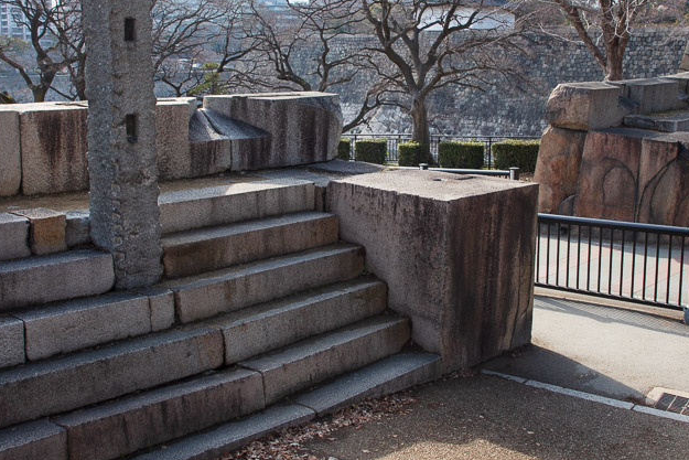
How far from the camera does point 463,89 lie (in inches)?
1462

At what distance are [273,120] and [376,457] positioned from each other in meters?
3.20

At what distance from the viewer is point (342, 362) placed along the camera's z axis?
5.02m

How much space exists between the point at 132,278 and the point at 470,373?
2323 mm

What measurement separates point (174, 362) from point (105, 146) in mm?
1259

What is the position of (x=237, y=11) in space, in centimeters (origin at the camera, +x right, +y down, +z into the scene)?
(-382, -782, 2814)

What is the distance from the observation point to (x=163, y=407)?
4.14 metres

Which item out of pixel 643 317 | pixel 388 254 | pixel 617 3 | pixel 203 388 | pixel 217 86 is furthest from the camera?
pixel 217 86

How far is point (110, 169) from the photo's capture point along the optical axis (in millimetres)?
4507

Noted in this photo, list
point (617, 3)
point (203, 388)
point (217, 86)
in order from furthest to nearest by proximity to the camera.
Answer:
point (217, 86) > point (617, 3) > point (203, 388)

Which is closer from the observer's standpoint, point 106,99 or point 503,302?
point 106,99

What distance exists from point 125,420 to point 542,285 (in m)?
4.64

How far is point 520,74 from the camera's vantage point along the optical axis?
23.9 meters

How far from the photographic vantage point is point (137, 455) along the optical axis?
403 centimetres

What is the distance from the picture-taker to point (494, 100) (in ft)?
121

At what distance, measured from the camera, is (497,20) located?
25.8 m

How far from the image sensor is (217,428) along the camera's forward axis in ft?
14.2

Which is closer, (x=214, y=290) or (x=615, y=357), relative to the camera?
(x=214, y=290)

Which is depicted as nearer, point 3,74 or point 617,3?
point 617,3

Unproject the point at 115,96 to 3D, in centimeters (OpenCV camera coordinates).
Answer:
(-127, -74, 443)

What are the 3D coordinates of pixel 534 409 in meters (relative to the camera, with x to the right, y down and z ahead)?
(1.16, 1.10, 4.85)

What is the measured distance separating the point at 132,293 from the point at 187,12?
79.3 ft

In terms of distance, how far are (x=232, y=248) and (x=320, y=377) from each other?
3.32ft
